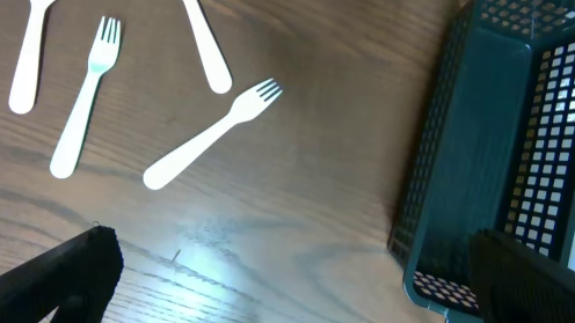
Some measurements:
Prompt: Forward distance along the gripper's axis, fingertips to the loose spoon?
Options: 57 cm | 112 cm | 219 cm | 29 cm
Response: 29 cm

Prompt: sideways move needed to align with the loose spoon?
Options: left 25 cm | right 25 cm
Response: left 25 cm

